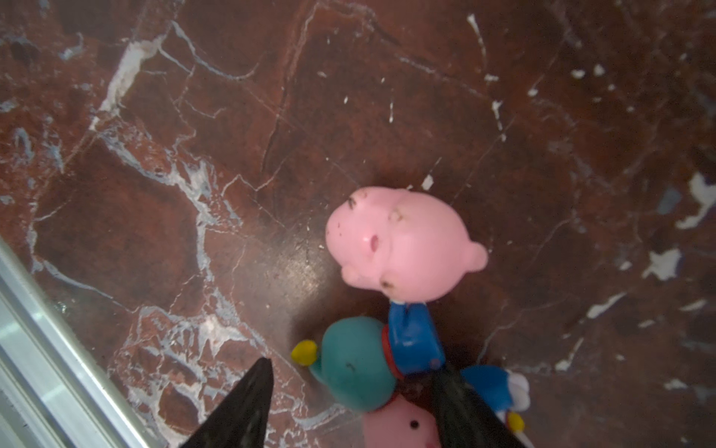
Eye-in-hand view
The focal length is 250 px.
### Please determine the vector pointing from the gripper's fingertips to the pink pig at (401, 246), with components in mm along the camera axes (x right, y up, z backward).
(14, 45, 30)

### position of the teal-capped figurine wrt camera, x right, y up, z backward, units mm?
(0, -43, -83)

